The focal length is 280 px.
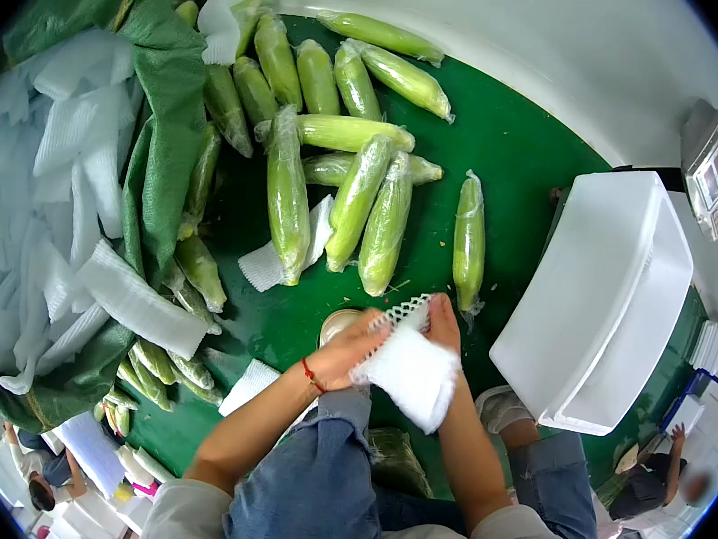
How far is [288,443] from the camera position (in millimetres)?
249

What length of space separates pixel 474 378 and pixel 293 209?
490 millimetres

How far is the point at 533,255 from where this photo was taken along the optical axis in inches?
18.67

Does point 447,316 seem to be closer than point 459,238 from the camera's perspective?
Yes

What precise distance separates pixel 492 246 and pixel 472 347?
206 millimetres

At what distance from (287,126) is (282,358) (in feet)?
1.372

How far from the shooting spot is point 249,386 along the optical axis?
0.501 m

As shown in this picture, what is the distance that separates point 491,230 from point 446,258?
10.0 cm

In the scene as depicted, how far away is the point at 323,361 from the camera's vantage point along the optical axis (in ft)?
1.079

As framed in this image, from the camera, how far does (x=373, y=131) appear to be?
1.136 ft

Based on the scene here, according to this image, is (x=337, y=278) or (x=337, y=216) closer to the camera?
(x=337, y=216)

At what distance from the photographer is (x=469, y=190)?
408mm

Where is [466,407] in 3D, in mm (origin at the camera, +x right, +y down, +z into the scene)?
(144, 185, 319)

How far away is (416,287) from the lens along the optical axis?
48.5cm

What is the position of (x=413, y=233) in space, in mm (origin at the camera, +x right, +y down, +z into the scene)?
(93, -61, 466)

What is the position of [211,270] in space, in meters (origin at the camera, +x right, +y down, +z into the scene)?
(-0.234, 0.001, 0.395)

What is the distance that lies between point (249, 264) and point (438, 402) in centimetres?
38.1

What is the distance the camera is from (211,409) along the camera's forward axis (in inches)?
23.47

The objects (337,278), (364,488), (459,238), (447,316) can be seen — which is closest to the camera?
(364,488)

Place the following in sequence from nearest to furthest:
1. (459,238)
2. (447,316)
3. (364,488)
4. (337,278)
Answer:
(364,488), (447,316), (459,238), (337,278)

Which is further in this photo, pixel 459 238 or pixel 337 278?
pixel 337 278

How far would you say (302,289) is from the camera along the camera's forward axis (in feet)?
1.601

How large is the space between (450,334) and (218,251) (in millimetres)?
422
